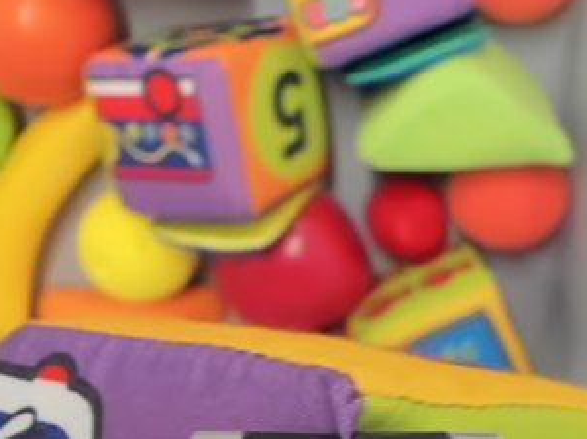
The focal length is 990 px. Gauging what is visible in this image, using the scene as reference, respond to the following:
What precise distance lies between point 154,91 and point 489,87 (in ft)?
0.495

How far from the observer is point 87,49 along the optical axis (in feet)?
1.573

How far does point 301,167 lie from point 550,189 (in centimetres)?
12.4

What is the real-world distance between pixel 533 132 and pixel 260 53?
0.130 metres

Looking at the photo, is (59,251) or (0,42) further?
(59,251)

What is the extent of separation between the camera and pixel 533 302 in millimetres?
551

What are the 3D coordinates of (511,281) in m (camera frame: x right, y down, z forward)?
(0.122, 0.035, 0.549)

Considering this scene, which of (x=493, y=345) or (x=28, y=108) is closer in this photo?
(x=493, y=345)

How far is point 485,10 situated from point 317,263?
0.149 meters

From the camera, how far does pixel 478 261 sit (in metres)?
0.509

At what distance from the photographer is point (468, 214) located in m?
0.502

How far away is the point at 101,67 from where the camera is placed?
0.458m

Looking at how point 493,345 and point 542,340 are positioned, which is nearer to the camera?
point 493,345

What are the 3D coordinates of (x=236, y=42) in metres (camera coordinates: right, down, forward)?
(-0.025, -0.079, 0.442)

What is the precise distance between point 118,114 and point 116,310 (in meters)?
0.117

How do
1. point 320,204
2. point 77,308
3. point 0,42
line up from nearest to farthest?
point 0,42
point 320,204
point 77,308

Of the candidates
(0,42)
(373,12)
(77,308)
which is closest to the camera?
(373,12)

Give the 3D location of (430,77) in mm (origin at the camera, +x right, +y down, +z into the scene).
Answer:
(63, -65, 449)

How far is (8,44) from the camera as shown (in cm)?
46.8

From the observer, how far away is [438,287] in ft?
1.626

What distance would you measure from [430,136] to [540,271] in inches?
5.26

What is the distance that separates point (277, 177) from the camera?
46.8 centimetres

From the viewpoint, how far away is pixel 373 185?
1.752ft
